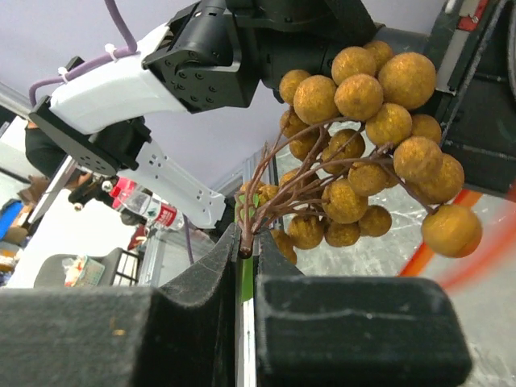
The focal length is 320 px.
[request] Taking depth into account, what's the distance between the orange-yellow toy fruit at pixel (359,96) and the basket at pixel (92,272)? Use feet.
[reply] About 8.9 ft.
